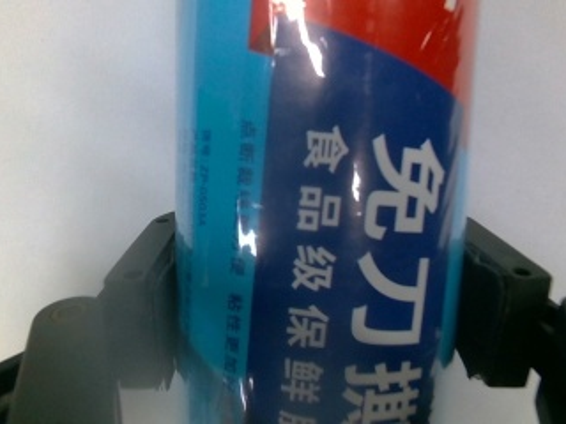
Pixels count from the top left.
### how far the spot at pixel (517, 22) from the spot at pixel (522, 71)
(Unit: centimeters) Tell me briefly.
Straight line: 1.3 cm.

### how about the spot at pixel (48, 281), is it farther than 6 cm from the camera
Yep.

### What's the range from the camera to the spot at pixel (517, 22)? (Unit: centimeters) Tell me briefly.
Close to 10.5 cm.

